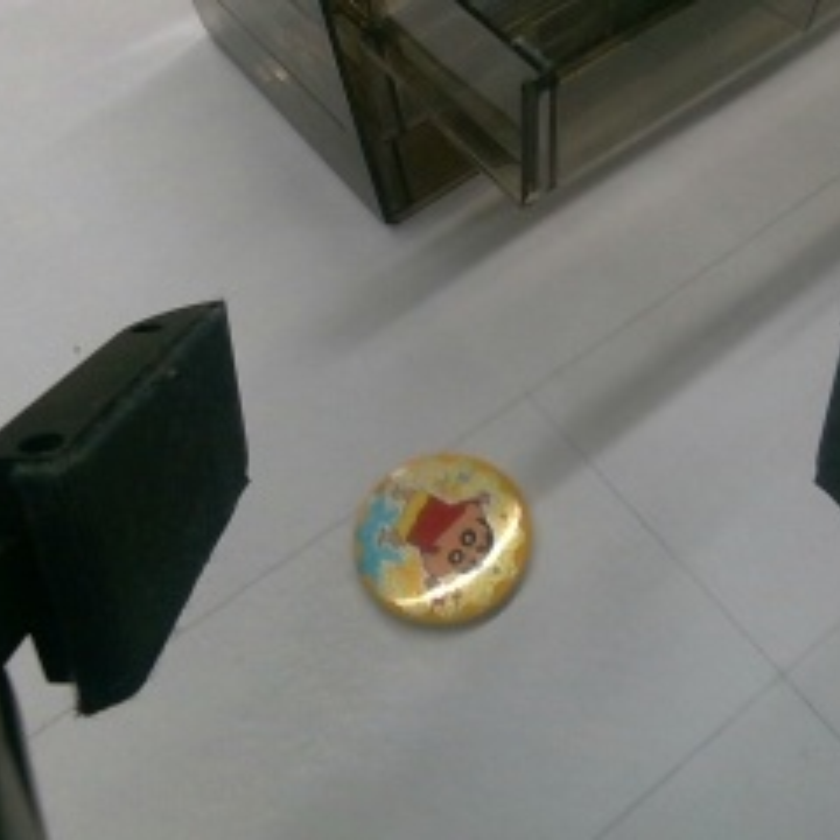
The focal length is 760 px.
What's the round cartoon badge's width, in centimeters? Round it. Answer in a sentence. I'd say 4 centimeters.
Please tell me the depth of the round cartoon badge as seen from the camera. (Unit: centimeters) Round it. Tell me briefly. Around 19 centimeters.
